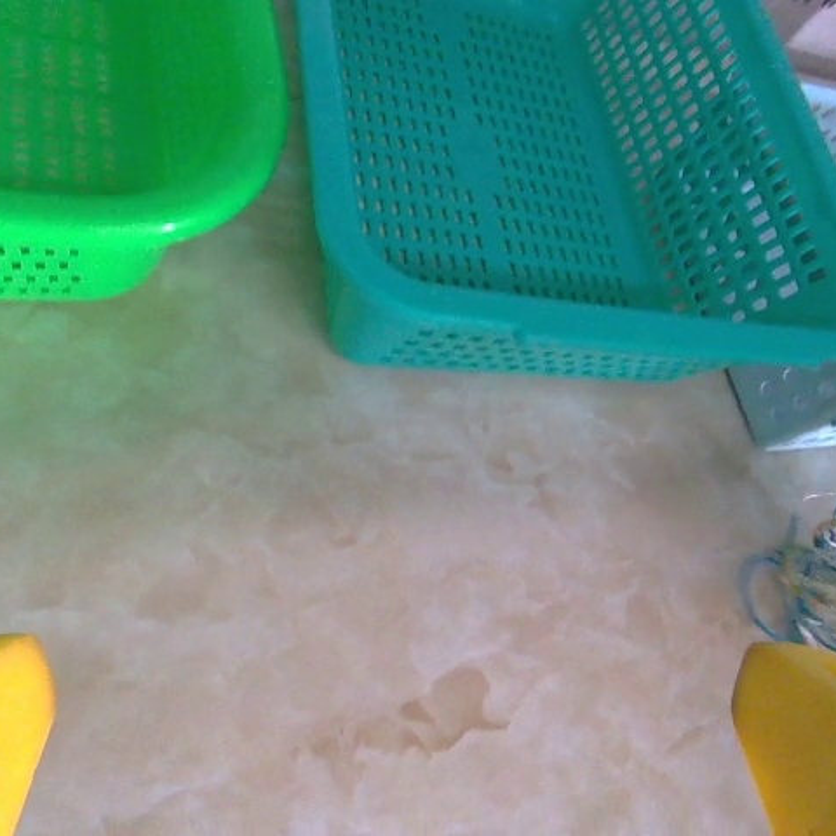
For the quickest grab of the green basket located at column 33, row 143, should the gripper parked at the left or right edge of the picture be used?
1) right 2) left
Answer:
2)
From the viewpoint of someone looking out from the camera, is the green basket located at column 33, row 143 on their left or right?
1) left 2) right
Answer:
1)
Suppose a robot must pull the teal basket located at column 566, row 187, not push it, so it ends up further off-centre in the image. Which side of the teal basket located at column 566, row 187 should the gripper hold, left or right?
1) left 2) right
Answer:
2)
